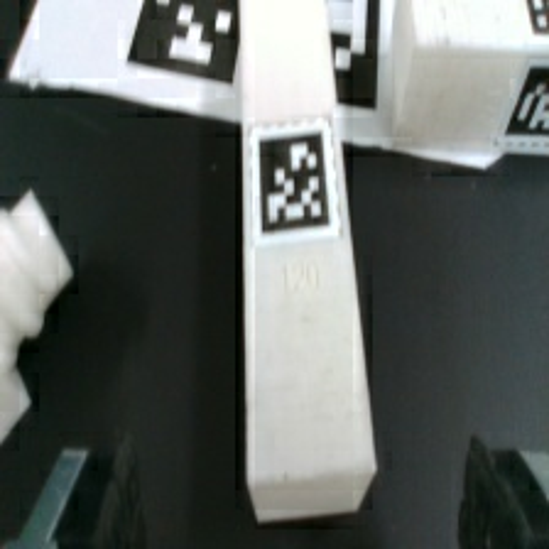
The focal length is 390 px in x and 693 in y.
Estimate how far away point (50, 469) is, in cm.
12.2
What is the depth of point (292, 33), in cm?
13.2
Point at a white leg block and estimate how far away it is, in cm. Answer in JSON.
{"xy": [305, 295], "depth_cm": 10.3}
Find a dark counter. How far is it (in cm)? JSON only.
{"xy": [148, 368], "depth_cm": 13.0}
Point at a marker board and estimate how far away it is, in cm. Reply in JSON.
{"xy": [197, 37], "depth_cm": 17.3}
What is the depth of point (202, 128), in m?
0.159
